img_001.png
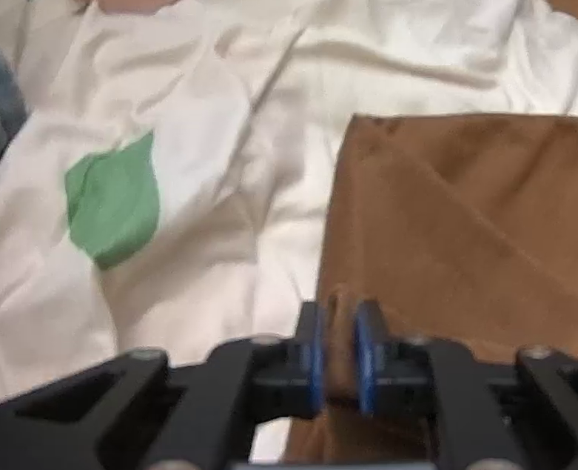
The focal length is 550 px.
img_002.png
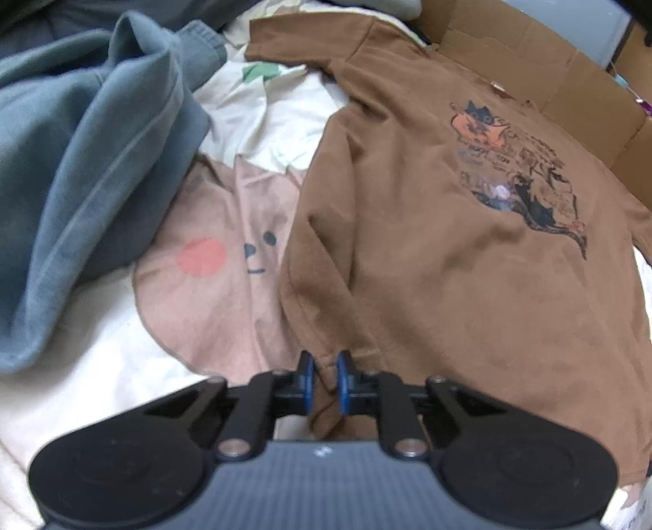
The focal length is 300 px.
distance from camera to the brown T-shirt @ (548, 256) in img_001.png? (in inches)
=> ~10 in
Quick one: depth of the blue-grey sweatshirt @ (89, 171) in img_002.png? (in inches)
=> ~5 in
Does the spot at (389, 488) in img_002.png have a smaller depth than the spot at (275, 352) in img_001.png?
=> yes
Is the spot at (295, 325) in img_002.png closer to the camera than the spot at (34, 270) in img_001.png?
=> yes
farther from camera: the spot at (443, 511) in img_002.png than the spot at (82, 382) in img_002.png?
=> no
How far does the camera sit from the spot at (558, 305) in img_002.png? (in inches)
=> ~8 in
